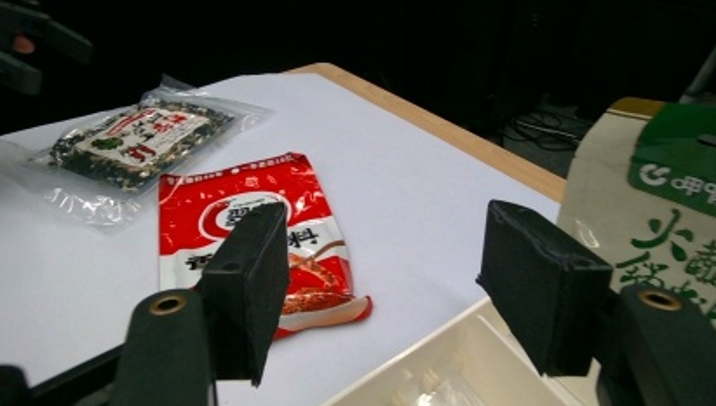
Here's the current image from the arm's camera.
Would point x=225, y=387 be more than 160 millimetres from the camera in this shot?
Yes
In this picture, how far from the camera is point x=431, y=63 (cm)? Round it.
168 centimetres
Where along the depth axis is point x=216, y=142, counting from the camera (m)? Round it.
0.46 metres
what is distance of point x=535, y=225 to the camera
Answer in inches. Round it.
3 inches
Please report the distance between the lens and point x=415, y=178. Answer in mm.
421 millimetres
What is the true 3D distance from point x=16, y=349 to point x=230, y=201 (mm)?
190 millimetres
